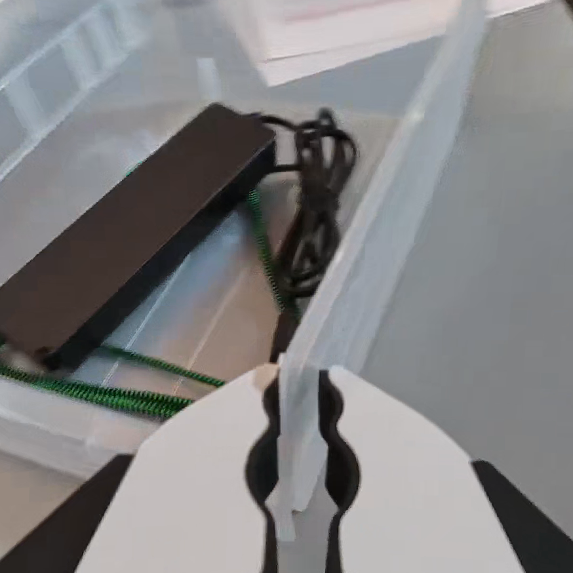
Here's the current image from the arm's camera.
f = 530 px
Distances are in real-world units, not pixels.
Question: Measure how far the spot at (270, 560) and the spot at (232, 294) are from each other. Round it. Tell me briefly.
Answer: roughly 8 inches

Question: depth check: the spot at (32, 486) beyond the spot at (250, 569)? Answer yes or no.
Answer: Yes

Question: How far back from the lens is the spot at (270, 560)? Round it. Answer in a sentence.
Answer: It's 3 inches away.

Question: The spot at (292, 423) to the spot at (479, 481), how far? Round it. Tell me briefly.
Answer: 2 inches or so.

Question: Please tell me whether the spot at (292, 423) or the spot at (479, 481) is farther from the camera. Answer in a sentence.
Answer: The spot at (292, 423) is the farther one.

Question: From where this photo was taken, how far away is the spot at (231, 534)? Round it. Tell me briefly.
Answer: About 3 inches from the camera.

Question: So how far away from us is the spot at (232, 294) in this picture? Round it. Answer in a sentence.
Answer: The camera is 11 inches from the spot at (232, 294).

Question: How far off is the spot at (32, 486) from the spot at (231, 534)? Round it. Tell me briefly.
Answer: Estimated: 7 inches.

